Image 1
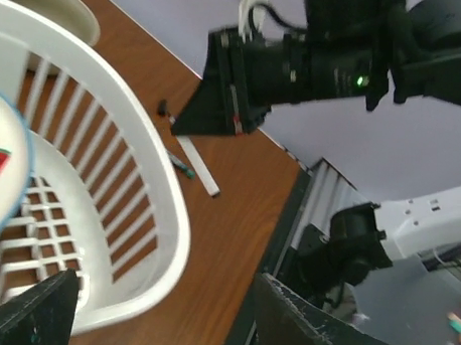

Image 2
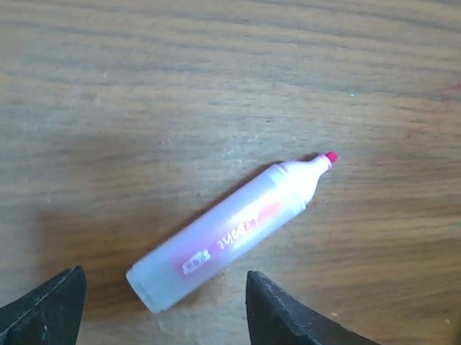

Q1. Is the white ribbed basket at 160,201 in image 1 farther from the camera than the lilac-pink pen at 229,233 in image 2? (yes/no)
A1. yes

